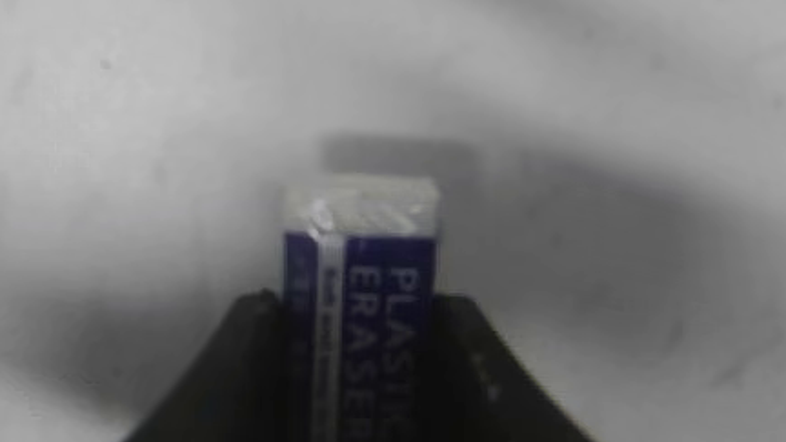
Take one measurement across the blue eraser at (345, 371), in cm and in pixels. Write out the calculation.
Physical size: about 1.6 cm
Edges: (288, 369), (418, 374)
Apparent size = sqrt((418 - 288)^2 + (374 - 369)^2) = 130 px
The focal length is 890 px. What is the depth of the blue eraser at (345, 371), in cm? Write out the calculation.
Distance from the camera = focal length * physical size / apparent size = 890 * 1.6 / 130 = 11.0 cm
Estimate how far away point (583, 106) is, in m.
0.137
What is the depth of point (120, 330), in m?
0.141
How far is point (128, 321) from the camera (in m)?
0.141
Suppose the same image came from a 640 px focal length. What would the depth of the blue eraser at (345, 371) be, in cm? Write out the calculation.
Distance from the camera = focal length * physical size / apparent size = 640 * 1.6 / 130 = 7.9 cm
